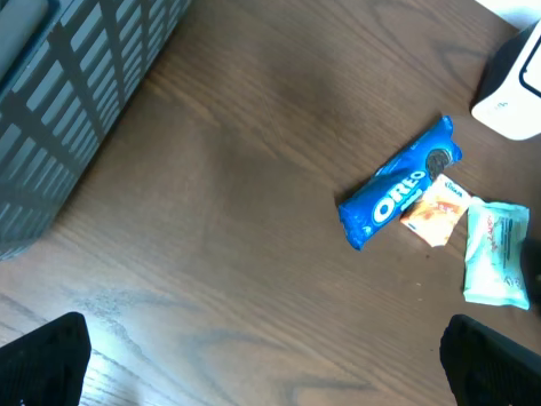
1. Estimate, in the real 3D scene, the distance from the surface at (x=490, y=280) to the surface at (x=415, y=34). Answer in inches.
12.9 in
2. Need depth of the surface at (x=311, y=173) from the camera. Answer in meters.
I'd estimate 0.427 m.
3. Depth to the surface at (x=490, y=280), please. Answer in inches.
Roughly 18.2 in from the viewpoint.
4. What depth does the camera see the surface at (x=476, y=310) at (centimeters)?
Somewhere near 46.1 cm.
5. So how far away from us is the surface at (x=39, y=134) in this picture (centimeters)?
The depth is 20.0 cm.
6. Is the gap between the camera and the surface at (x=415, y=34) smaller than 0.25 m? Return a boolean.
false
